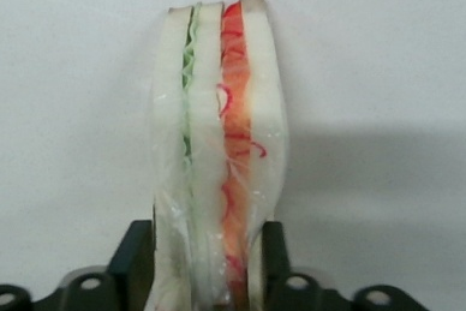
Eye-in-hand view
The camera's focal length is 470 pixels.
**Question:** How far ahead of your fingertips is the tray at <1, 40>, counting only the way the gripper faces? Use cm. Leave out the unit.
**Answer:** 7.3

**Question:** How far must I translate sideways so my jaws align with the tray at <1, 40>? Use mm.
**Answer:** 104 to the left

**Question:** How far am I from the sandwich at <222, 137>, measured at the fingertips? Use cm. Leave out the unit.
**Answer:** 3.8

